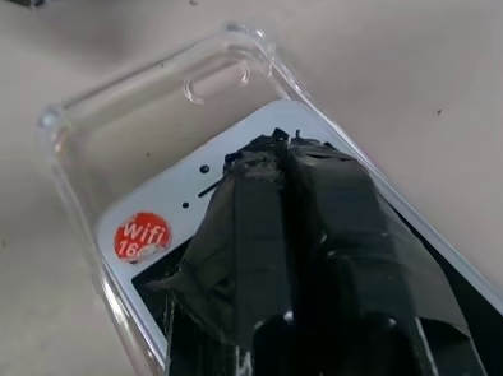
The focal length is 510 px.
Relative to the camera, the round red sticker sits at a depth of 0.10 m.
